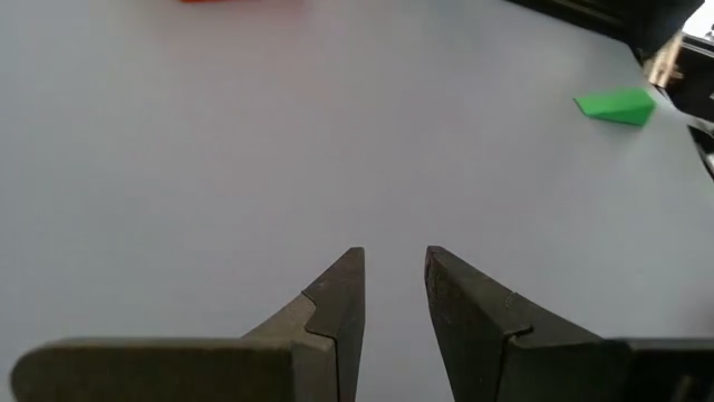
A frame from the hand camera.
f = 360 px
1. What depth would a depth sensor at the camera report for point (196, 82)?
approximately 23.9 cm
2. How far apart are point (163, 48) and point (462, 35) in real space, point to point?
approximately 29.6 cm
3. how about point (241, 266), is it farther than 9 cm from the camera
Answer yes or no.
yes
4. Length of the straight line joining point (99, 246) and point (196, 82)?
approximately 13.0 cm
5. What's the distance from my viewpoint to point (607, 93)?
approximately 38.7 cm
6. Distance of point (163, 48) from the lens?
approximately 25.2 cm
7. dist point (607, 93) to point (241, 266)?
approximately 41.9 cm
